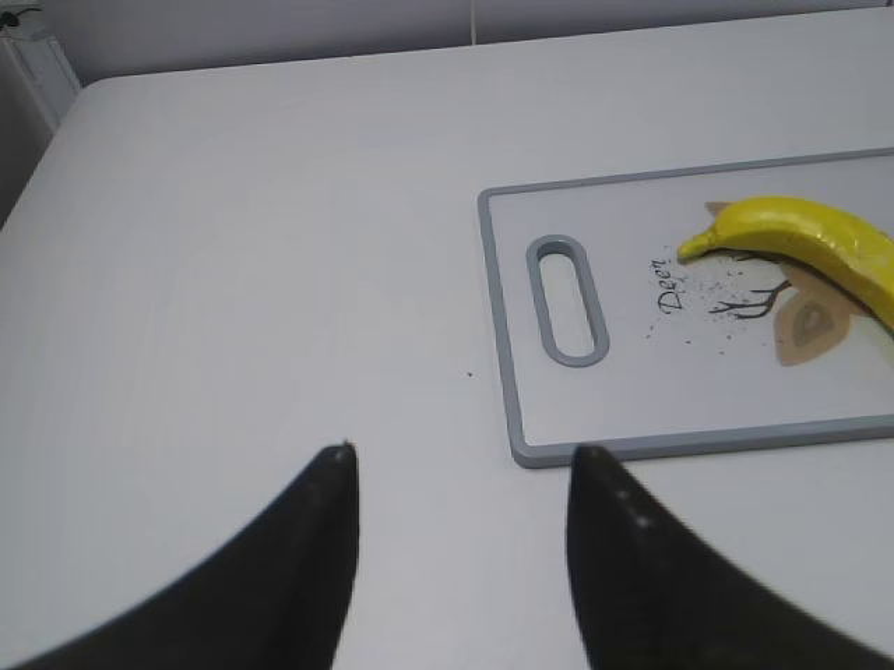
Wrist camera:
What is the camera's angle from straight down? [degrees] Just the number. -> 39
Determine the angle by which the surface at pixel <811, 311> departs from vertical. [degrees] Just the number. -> 90
